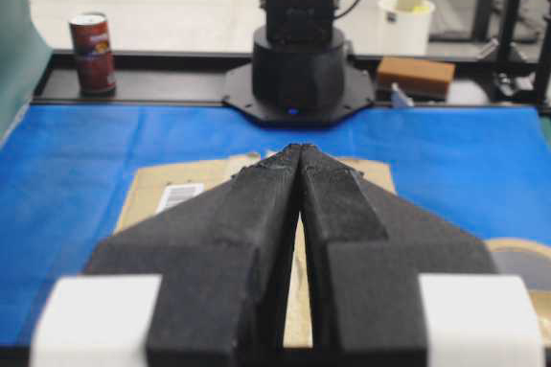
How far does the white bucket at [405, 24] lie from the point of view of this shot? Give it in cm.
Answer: 252.6 centimetres
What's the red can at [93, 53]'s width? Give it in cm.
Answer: 4.9 centimetres
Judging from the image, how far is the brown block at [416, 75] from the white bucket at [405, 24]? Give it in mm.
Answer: 1751 millimetres
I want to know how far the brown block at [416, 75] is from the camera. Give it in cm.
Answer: 84.4 centimetres
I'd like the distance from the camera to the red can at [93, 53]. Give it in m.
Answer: 0.822 metres
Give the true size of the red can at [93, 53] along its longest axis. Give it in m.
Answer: 0.113 metres
